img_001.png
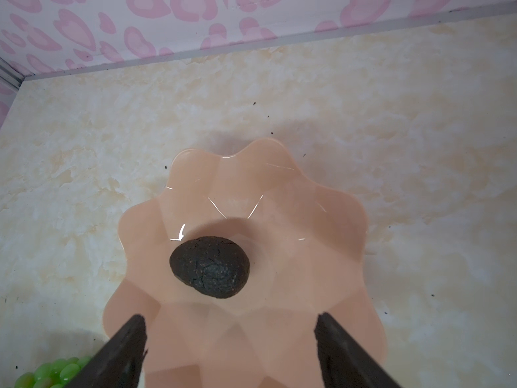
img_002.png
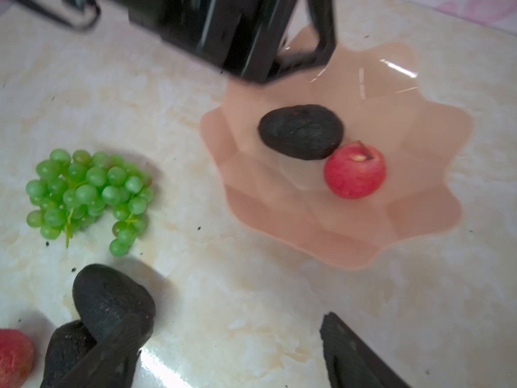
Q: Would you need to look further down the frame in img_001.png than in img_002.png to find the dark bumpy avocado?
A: Yes
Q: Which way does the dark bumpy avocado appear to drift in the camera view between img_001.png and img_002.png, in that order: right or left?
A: Right
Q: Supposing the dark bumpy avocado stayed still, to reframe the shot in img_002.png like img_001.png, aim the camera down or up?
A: Up
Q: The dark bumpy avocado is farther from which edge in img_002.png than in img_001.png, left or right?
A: Left
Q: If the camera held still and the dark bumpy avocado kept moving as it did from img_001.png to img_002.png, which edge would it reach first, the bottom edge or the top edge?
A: The top edge
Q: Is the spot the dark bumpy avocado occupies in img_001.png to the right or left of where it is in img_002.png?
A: Left
